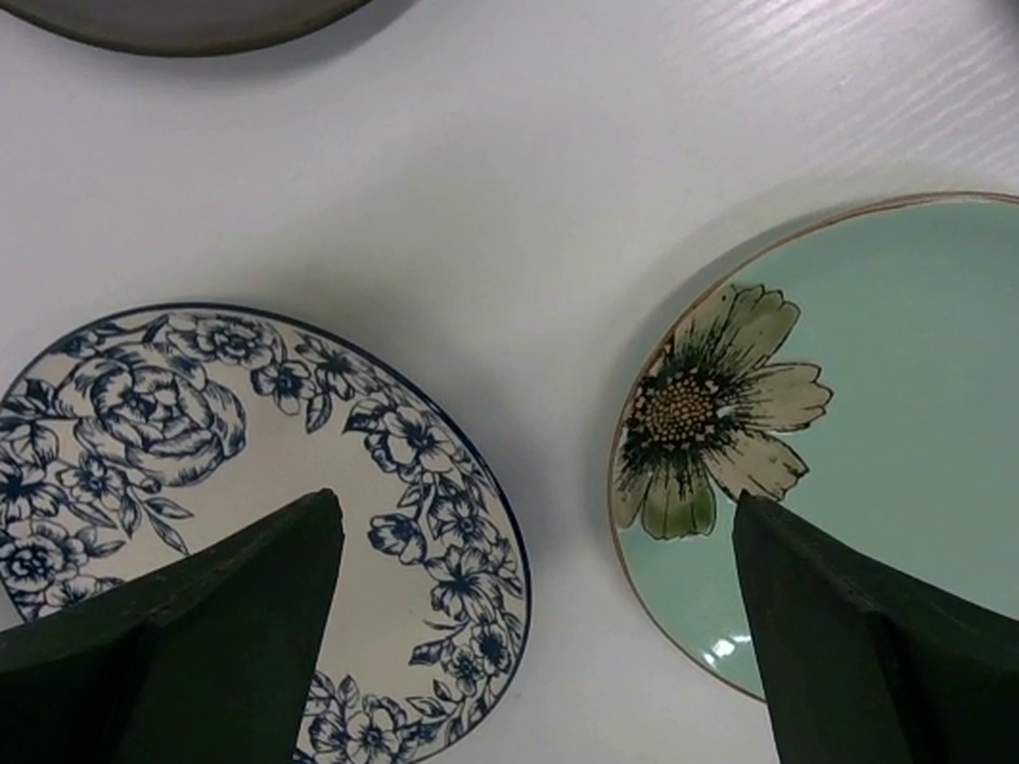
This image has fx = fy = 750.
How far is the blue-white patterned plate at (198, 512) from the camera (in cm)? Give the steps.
Physical size: about 21.1 cm
Edge pixels: (15, 381), (514, 673)
Size in pixels = sqrt((514 - 15)^2 + (673 - 381)^2) = 578 px
Distance = focal length * physical size / size in pixels = 750 * 21.1 / 578 = 27.4 cm
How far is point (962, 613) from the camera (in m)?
0.086
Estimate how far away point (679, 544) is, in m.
0.280
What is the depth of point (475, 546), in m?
0.287
